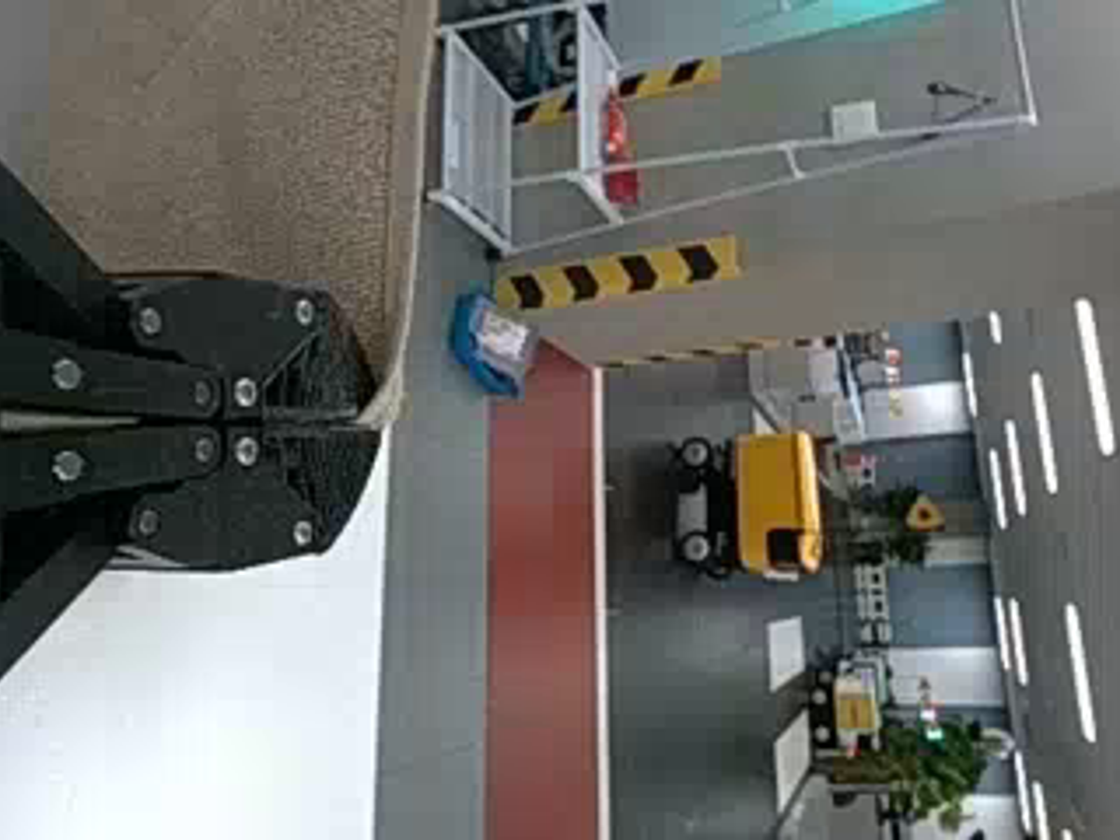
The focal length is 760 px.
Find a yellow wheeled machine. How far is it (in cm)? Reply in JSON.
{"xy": [750, 523], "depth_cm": 403.6}
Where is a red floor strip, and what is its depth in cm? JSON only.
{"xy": [544, 610], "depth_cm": 264.9}
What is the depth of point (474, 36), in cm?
255.0
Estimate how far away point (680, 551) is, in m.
4.14
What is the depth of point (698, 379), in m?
5.12
